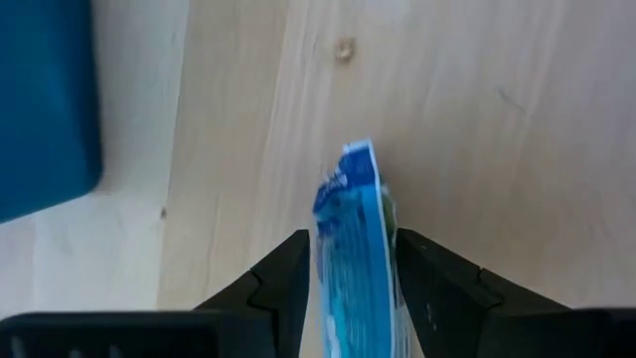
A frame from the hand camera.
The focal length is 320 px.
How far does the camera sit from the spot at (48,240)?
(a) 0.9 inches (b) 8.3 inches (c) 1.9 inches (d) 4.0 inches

b

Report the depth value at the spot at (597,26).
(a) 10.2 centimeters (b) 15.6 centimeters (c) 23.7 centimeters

a

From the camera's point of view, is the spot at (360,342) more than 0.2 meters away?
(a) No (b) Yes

a

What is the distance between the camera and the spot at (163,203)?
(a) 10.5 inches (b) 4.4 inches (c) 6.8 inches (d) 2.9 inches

c

